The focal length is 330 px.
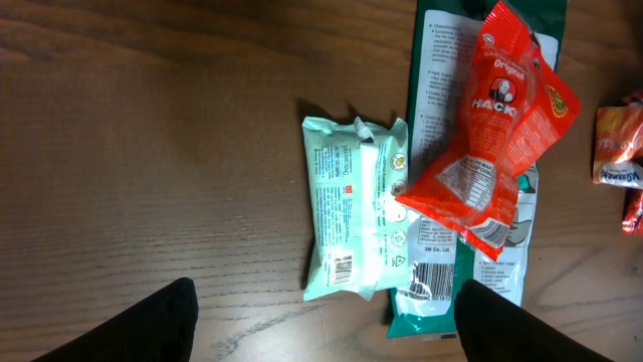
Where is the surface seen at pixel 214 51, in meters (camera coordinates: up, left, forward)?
(0.085, 0.072, 0.214)

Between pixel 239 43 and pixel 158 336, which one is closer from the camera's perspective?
pixel 158 336

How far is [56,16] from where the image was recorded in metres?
0.188

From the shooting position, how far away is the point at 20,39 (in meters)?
0.184

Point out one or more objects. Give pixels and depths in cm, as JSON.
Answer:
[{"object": "crinkled mint packet", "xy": [351, 210], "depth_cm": 22.5}]

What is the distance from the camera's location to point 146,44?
0.202 meters

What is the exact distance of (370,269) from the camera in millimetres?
238

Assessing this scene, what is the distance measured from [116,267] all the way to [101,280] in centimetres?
1.1

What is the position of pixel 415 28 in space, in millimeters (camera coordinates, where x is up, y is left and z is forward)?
(119, -71, 252)

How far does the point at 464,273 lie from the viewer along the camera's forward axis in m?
0.271

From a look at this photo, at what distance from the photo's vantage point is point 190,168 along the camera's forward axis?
21.7cm

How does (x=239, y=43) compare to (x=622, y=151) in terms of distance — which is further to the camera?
(x=622, y=151)

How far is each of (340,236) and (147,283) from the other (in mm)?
133

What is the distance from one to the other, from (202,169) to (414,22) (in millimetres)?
193

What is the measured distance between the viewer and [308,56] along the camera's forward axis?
9.12 inches

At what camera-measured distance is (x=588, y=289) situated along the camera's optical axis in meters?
0.343

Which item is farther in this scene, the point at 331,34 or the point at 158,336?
the point at 331,34

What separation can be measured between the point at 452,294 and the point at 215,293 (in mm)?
188
